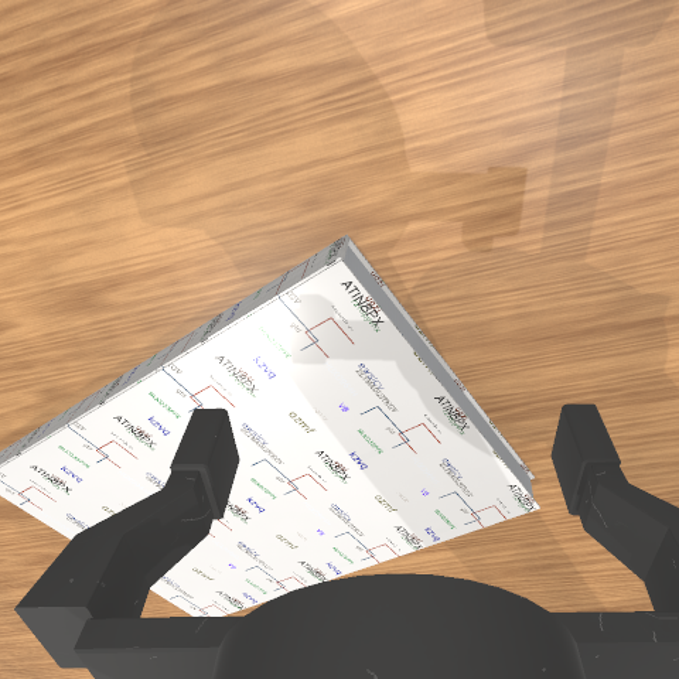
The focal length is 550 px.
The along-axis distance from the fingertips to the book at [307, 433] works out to 0.075 m.
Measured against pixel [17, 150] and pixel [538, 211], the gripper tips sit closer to pixel [538, 211].
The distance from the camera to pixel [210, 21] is 0.171 m.
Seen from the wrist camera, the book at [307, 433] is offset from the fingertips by 0.039 m left.
